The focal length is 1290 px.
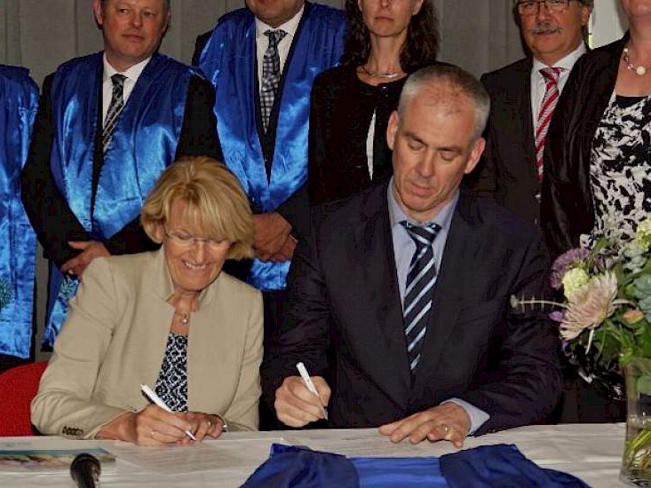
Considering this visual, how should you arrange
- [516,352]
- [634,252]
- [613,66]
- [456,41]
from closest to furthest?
[634,252] < [516,352] < [613,66] < [456,41]

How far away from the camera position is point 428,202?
322 centimetres

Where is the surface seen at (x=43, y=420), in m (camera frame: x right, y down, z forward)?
(-0.66, 0.41, 2.99)

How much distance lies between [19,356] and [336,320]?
184 centimetres

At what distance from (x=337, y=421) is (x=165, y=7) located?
1915 millimetres

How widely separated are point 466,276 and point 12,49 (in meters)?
2.61

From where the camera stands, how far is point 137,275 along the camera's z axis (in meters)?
3.28

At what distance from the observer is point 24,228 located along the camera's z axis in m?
4.66

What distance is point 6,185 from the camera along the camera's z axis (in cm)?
459

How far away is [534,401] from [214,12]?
2638 millimetres

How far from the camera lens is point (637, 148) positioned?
3838mm

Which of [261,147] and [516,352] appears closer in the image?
[516,352]

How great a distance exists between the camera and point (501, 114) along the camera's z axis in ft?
14.2

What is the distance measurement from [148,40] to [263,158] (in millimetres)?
573

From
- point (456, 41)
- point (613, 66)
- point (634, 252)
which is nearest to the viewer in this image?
point (634, 252)

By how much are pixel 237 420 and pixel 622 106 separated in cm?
156

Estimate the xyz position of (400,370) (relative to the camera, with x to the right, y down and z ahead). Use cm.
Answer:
(18, 30, 310)

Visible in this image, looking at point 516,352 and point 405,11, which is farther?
point 405,11

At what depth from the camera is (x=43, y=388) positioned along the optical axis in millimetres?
3048

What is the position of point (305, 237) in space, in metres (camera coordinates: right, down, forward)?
(-0.05, -0.02, 3.32)

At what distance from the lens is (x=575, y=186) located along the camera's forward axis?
3979 mm

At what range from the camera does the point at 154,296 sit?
3.26 metres

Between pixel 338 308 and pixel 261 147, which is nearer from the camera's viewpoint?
pixel 338 308
